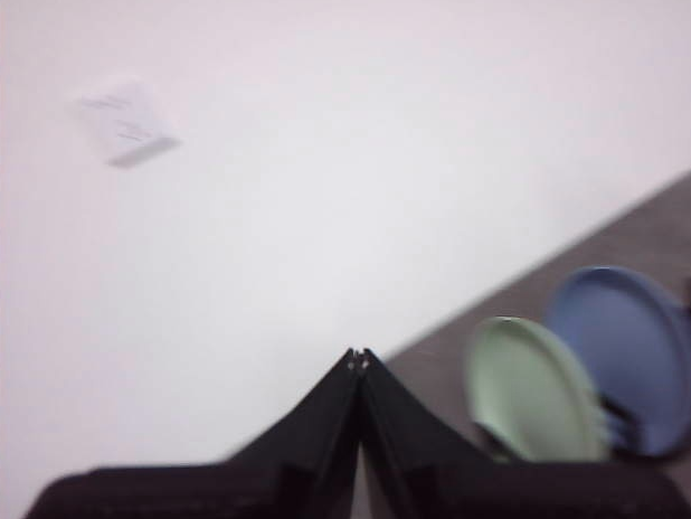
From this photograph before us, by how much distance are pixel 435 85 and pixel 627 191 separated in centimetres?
47.7

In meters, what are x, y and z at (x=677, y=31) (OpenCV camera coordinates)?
(0.623, -0.428, 0.942)

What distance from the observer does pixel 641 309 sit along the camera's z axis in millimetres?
508

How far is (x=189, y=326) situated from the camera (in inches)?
29.72

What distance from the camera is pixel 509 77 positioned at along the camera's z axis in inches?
33.24

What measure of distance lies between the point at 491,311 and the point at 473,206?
0.185m

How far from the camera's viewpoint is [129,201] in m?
0.696

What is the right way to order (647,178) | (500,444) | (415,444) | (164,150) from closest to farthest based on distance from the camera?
(415,444)
(500,444)
(164,150)
(647,178)

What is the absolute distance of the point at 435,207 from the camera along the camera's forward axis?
85.2 cm

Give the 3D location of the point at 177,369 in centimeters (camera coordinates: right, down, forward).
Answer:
(-25.0, 16.4, 76.2)

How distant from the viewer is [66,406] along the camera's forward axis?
72.2cm

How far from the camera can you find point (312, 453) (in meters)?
0.081

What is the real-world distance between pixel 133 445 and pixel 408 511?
802 millimetres

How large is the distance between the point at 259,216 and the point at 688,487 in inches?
23.89

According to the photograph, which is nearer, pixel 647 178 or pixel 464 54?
pixel 464 54

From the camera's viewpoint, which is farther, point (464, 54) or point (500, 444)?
point (464, 54)

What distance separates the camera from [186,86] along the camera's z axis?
2.261 ft

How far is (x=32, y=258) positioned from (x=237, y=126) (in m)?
0.318

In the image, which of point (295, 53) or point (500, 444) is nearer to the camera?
point (500, 444)

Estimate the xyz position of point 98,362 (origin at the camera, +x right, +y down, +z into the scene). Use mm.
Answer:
(-346, 145, 724)

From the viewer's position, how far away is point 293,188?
76.4 cm

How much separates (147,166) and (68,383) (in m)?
0.320

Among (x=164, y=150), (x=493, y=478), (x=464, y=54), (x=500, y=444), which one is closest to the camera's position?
(x=493, y=478)
